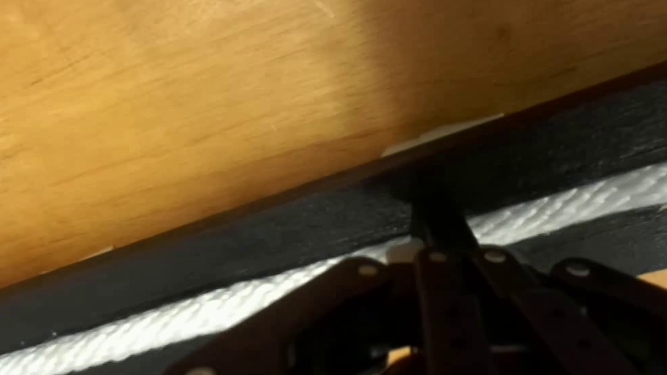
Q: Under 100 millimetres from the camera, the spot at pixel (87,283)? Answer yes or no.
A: No
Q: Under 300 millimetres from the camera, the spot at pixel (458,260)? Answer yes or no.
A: Yes
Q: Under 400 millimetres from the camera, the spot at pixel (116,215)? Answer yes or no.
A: Yes
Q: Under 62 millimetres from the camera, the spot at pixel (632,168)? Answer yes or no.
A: No
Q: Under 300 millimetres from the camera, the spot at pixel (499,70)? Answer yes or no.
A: Yes
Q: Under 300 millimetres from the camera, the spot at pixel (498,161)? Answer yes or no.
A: Yes
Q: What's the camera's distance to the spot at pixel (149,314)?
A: Around 212 millimetres
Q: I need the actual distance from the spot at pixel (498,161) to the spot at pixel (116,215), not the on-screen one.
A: Around 198 millimetres
